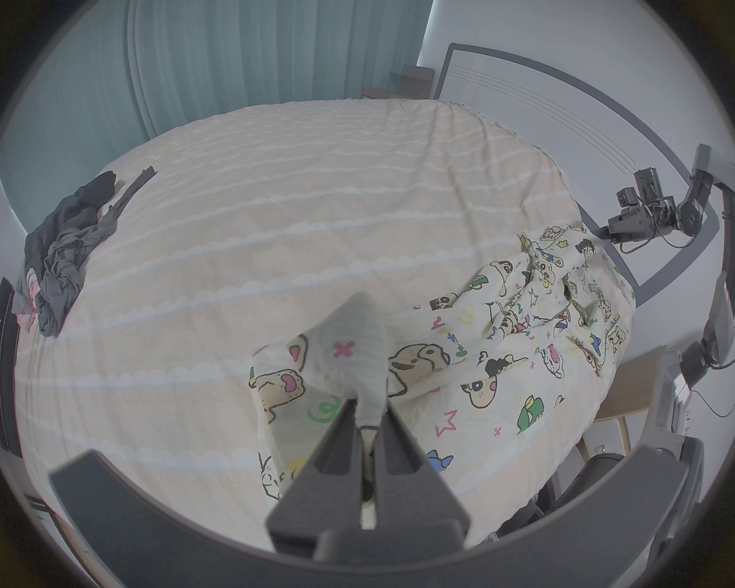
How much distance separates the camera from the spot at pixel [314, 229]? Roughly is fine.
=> 24 cm
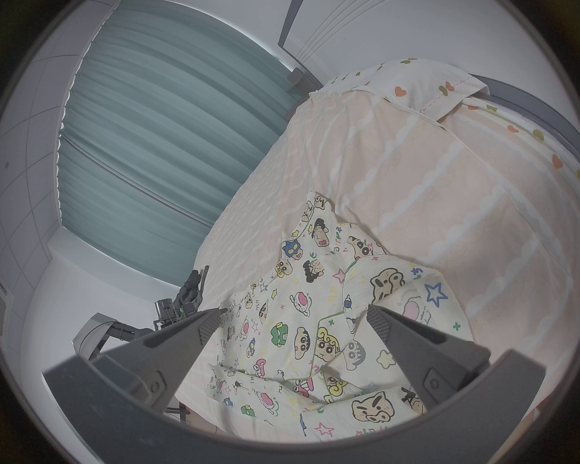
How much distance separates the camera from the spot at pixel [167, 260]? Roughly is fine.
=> 189 cm
